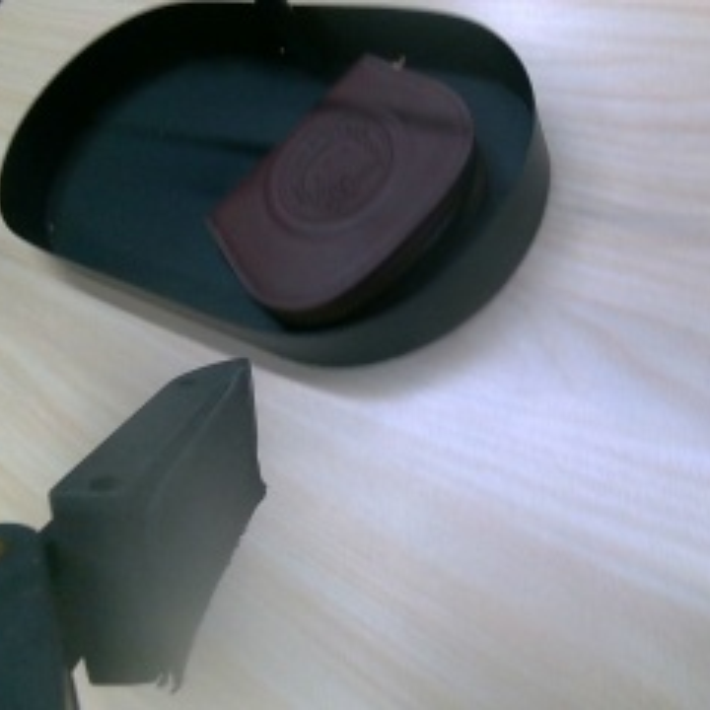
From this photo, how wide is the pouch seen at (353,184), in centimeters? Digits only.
10.6
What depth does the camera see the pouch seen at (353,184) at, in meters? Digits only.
0.237
